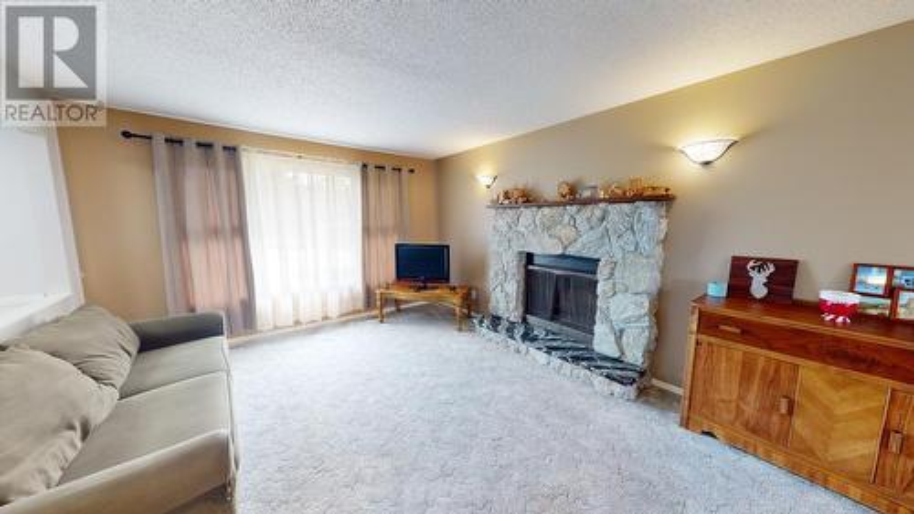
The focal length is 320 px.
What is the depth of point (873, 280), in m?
1.65
